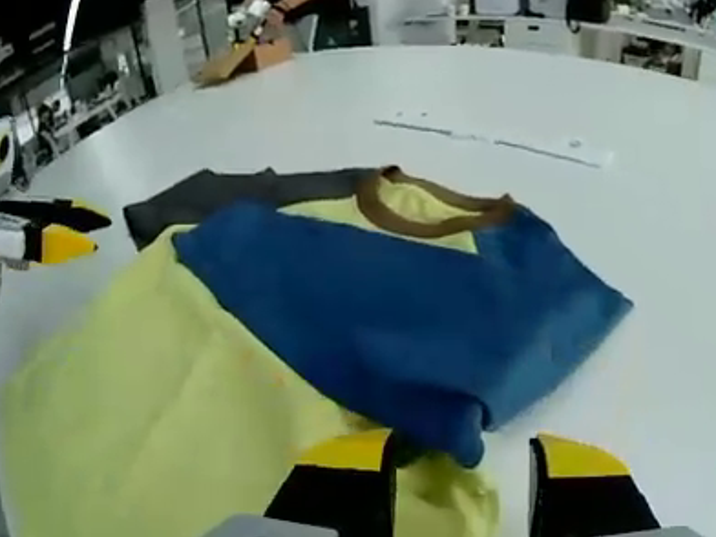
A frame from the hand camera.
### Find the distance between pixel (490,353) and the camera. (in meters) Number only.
0.170

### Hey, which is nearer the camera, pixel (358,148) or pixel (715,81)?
pixel (358,148)

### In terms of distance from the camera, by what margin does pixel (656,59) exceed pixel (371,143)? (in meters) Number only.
2.482

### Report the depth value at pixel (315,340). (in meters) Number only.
0.206

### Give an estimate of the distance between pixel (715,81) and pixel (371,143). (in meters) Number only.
2.023

